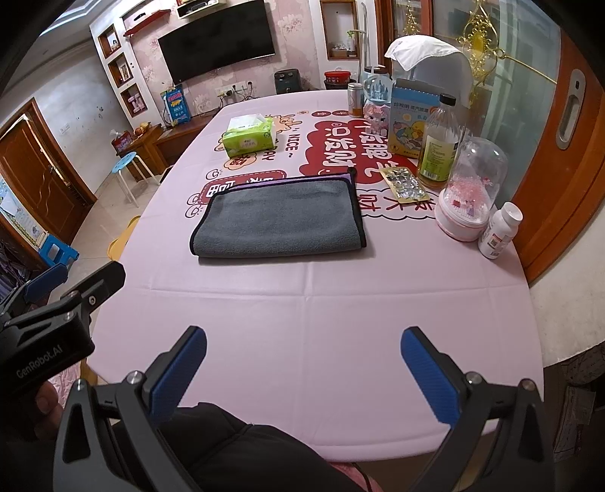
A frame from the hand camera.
Next: point column 227, row 285 or point column 117, row 213, which is closer to the camera? Answer in a sentence. -> Of point column 227, row 285 and point column 117, row 213, the one in front from the camera's view is point column 227, row 285.
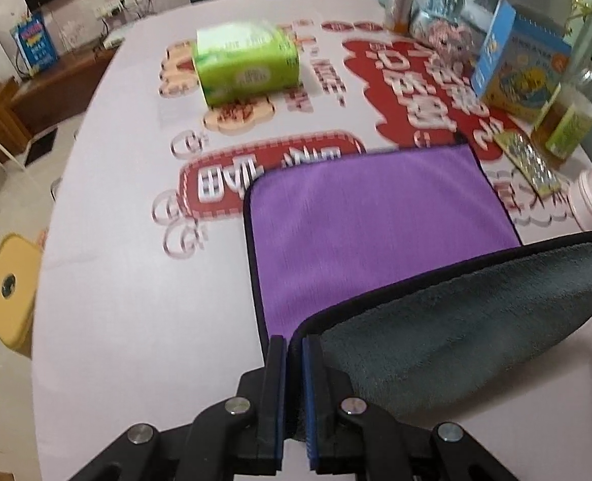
Next: point column 428, row 231 or point column 365, row 89, which is closer to the camera? Answer in a sentence. -> Of point column 428, row 231 and point column 365, row 89, the one in front from the camera's view is point column 428, row 231.
